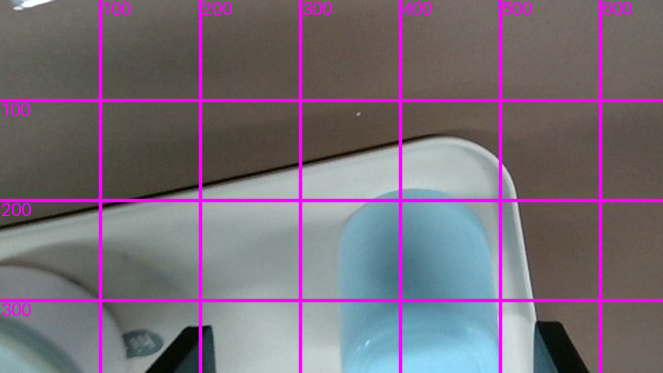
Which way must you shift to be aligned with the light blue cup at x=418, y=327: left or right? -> Right
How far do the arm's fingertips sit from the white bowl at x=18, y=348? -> 15.5 centimeters
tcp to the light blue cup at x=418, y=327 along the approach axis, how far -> 1.9 centimeters
